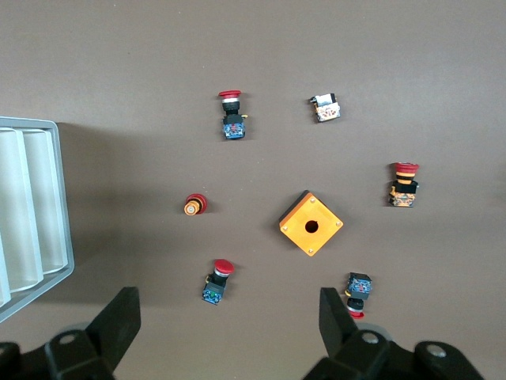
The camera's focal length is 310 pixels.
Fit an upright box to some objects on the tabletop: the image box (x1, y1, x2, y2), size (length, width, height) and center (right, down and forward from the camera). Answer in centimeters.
blue toy figure: [202, 259, 234, 305]; [8.2, 3.8, 3.1]; [-6.7, 16.9, 57.0] cm

